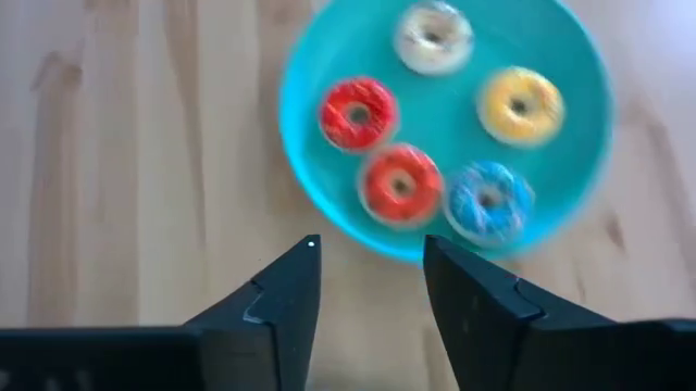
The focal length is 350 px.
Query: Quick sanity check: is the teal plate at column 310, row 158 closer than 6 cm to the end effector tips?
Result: No
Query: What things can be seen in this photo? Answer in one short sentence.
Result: Five small toy-like donuts on a round teal plate, with two black gripper fingers in front.
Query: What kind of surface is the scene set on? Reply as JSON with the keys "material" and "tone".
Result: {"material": "wood", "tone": "light"}
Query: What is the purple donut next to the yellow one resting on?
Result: No donut is purple; the nearby ones are blue and white.
